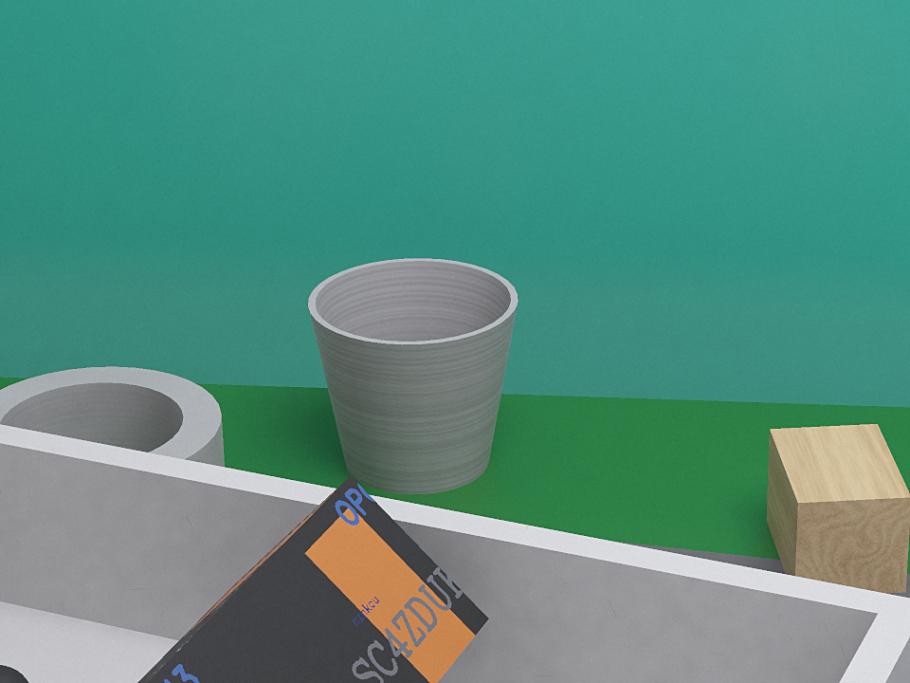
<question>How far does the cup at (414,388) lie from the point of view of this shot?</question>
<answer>1.136 m.</answer>
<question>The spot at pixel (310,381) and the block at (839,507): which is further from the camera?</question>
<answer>The spot at pixel (310,381).</answer>
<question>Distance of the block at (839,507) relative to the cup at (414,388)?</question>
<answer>0.186 m.</answer>
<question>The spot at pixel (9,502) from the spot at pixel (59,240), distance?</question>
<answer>0.317 m.</answer>
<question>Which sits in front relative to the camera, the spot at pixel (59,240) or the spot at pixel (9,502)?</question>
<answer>The spot at pixel (9,502).</answer>
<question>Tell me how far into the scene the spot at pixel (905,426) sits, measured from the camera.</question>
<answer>1.218 m.</answer>
